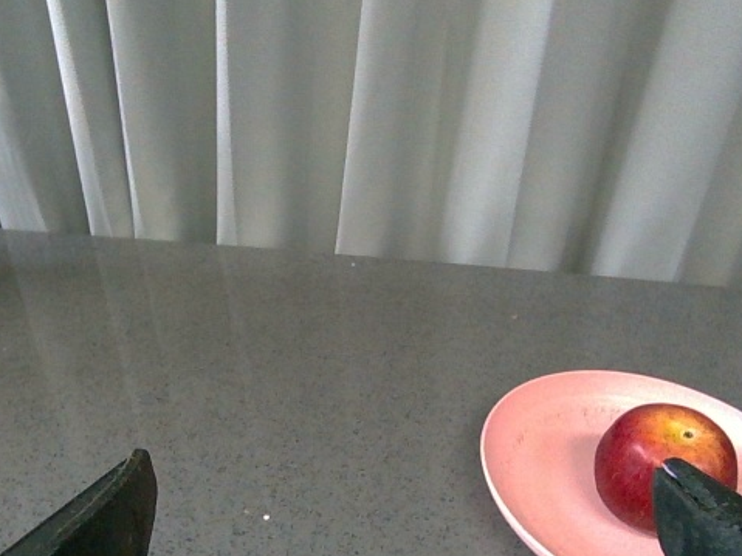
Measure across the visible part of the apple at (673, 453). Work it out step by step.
Real size ≈ 8.2 cm
Edges: (599, 495), (721, 427)
Size in pixels = √((721 − 599)² + (495 − 427)²) = 140 px
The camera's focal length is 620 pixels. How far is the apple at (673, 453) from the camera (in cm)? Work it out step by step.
Distance from the camera = focal length × real size ÷ size in pixels = 620 × 8.2 ÷ 140 = 36.3 cm
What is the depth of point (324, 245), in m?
0.780
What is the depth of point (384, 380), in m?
0.538
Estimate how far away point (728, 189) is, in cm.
66.0
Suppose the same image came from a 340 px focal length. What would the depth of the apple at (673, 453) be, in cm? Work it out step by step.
Distance from the camera = focal length × real size ÷ size in pixels = 340 × 8.2 ÷ 140 = 19.9 cm
